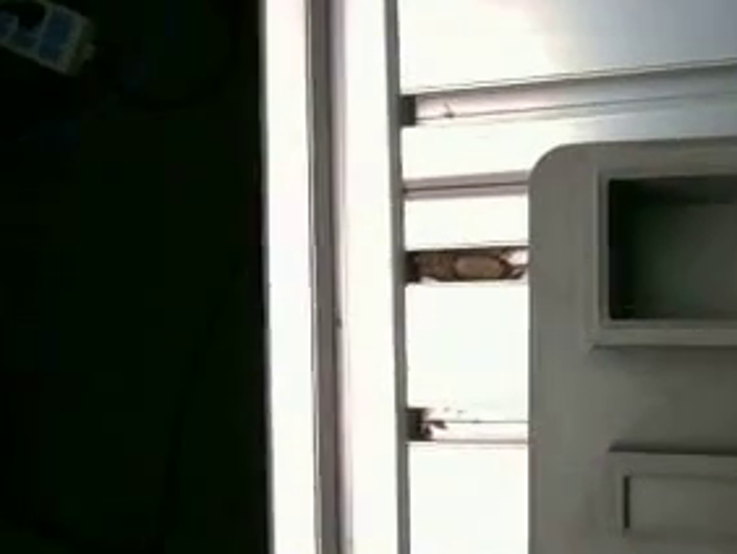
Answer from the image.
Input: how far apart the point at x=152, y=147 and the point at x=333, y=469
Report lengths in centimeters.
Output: About 90.5 centimeters apart.
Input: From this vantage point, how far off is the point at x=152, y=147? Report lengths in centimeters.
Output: It's 111.3 centimeters away.
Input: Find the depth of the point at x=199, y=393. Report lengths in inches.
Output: 42.5 inches.
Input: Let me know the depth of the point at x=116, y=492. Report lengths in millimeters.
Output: It's 1105 millimeters away.
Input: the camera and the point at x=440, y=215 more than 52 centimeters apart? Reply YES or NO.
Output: NO
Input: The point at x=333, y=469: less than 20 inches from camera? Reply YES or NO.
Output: YES
